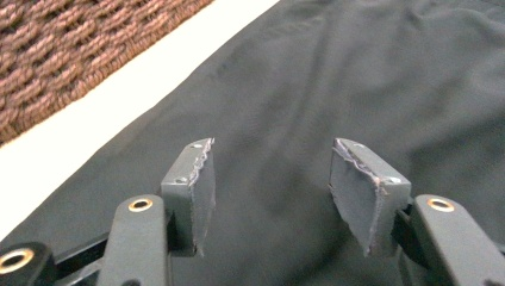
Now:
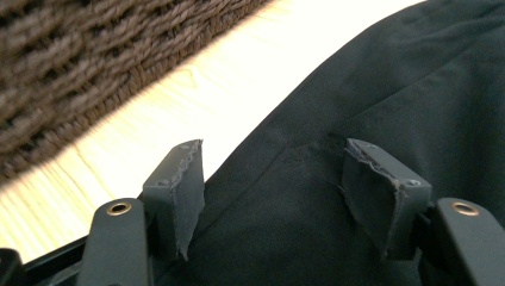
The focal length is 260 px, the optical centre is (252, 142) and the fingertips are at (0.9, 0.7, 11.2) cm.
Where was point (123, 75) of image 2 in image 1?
[121, 46]
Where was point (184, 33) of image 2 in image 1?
[157, 18]
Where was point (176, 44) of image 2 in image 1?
[154, 25]
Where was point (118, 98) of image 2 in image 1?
[119, 61]
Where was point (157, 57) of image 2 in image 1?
[142, 34]
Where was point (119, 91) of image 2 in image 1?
[120, 56]
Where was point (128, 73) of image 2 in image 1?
[124, 44]
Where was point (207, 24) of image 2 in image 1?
[175, 12]
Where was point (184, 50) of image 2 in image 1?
[160, 29]
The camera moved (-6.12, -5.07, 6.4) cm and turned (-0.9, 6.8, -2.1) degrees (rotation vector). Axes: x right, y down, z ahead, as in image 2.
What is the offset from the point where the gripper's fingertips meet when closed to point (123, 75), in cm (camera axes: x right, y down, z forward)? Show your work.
In image 1: (121, 46)
Lens distortion: small
Corrected for the turn = (121, 46) rotated by (0.9, -6.8, 2.1) degrees = (83, 29)
Parallax in y = 29 - 75 = -46 px
Pixels from centre = 29 - 142 = -113 px
Depth = (focal length · move down - pixels from centre · move ahead) / parallax = (260 · (-5.07) - (-113) · 6.4) / (-46) = (-1318.2 - (-723.2)) / (-46) = -595 / (-46) = 12.9 cm
Right of the camera = (x - centre x) · depth / focal length = (123 - 252) · 12.9 / 260 = -6.4 cm
Down from the camera = (y - centre y) · depth / focal length = (75 - 142) · 12.9 / 260 = -3.3 cm
From the fingertips = (right, down, depth) - fingertips = (-6.4, -3.3, 12.9) - (0.9, 0.7, 11.2) = (-7.3, -4.0, 1.7) cm
Is that point where the fingertips would close? no
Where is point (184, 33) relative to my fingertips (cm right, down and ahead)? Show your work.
In image 1: (157, 18)
Lens distortion: small
Corrected for the turn = (157, 18) rotated by (0.9, -6.8, 2.1) degrees = (124, 2)
Parallax in x = 124 - 184 = -60 px
Pixels from centre = 124 - 252 = -128 px
Depth = (focal length · move right - pixels from centre · move ahead) / parallax = (260 · (-6.12) - (-128) · 6.4) / (-60) = (-1591.2 - (-819.2)) / (-60) = -772 / (-60) = 12.9 cm
Right of the camera = (x - centre x) · depth / focal length = (184 - 252) · 12.9 / 260 = -3.4 cm
Down from the camera = (y - centre y) · depth / focal length = (33 - 142) · 12.9 / 260 = -5.4 cm
From the fingertips = (right, down, depth) - fingertips = (-3.4, -5.4, 12.9) - (0.9, 0.7, 11.2) = (-4.3, -6.1, 1.7) cm
Is that point where the fingertips would close? no
